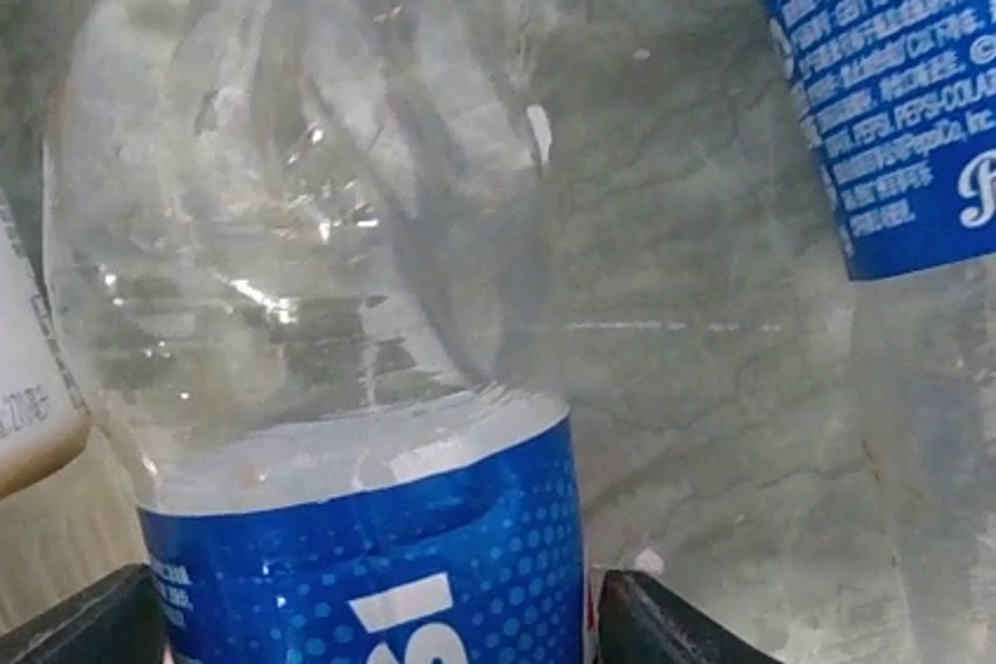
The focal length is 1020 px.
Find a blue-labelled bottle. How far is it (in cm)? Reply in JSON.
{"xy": [295, 154], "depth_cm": 15.4}
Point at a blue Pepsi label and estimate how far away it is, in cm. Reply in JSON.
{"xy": [377, 606], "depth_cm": 11.5}
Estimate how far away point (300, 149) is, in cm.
15.4
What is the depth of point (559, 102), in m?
0.145
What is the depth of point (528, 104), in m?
0.146
